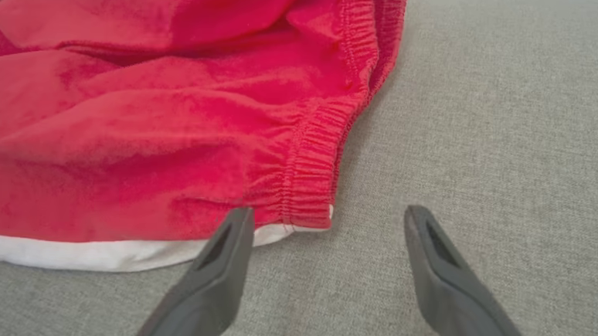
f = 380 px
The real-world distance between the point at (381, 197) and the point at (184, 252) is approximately three inches.
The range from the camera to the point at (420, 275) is three inches.
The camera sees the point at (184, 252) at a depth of six inches.
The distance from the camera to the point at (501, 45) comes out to nine inches.
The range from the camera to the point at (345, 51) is seven inches.
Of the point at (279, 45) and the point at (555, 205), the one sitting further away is the point at (279, 45).
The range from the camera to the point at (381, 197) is six inches.
